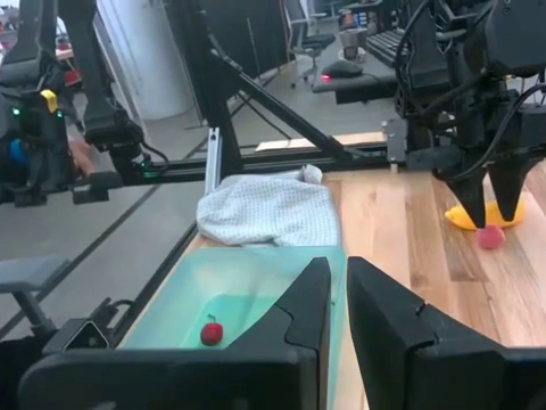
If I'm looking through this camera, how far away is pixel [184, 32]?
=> 61 centimetres.
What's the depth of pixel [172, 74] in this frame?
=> 416 centimetres.
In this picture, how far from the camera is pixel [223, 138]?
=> 70 centimetres.
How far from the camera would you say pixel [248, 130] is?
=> 331 centimetres.
